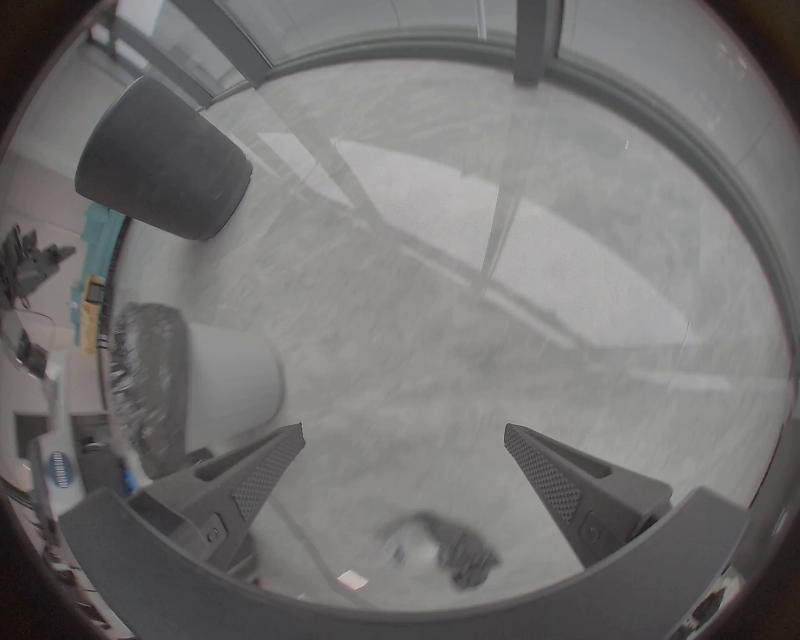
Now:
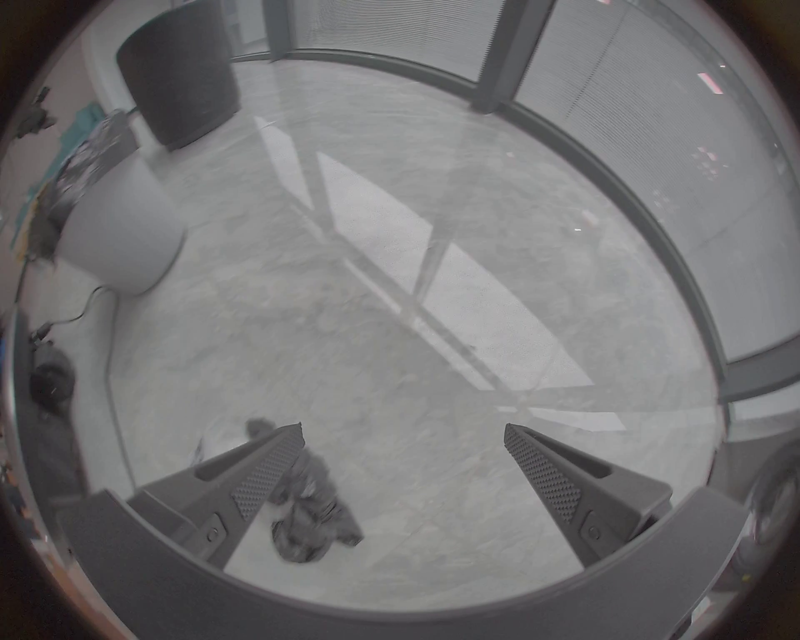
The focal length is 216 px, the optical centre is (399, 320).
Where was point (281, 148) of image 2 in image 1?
[331, 225]
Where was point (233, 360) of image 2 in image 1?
[389, 476]
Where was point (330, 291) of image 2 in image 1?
[461, 412]
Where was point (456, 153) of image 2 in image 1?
[537, 175]
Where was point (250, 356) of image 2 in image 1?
[404, 473]
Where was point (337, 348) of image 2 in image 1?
[478, 458]
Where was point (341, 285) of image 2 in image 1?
[470, 405]
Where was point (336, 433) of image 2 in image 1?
[484, 511]
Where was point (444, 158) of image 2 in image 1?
[528, 190]
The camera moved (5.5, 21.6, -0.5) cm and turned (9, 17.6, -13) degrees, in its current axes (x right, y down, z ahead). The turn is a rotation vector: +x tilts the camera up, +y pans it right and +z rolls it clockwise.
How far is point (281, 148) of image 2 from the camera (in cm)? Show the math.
Same point in image 1: (331, 225)
Lens distortion: too large to triangulate
Depth by eye ≈ 35.6 cm
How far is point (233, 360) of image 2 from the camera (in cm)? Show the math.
Same point in image 1: (389, 476)
Lens distortion: too large to triangulate
Depth by eye ≈ 22.9 cm
